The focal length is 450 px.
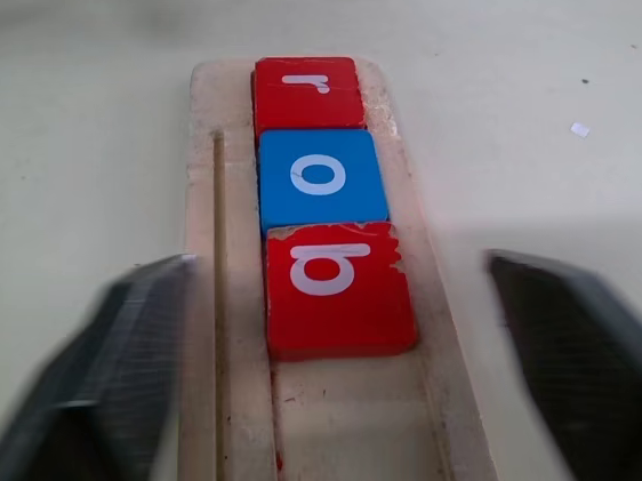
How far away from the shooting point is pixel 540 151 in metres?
0.142

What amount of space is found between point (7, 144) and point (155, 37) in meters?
0.063

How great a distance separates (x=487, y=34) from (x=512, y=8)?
0.066ft

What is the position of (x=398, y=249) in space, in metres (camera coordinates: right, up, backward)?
(0.019, -0.002, -0.114)

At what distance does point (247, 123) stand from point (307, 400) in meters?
0.081

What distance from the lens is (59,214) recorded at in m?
0.117

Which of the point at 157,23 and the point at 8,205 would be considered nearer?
the point at 8,205

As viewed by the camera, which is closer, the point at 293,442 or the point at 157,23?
the point at 293,442

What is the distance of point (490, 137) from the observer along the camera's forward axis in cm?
14.4

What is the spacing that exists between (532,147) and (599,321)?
3.44 inches

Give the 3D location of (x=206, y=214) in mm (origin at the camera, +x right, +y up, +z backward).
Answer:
(-30, 7, -117)

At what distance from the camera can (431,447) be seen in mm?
90

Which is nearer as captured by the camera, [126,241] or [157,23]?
[126,241]

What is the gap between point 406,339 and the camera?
0.095 meters

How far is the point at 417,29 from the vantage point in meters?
0.170

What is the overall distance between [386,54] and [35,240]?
127 mm

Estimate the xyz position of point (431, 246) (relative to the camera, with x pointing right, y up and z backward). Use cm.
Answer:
(2.8, -0.1, -11.6)

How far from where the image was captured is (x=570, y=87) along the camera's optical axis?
15.7 cm

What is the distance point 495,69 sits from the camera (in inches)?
6.31

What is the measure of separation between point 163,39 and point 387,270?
0.119 m

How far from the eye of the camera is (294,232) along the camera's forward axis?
0.107 meters
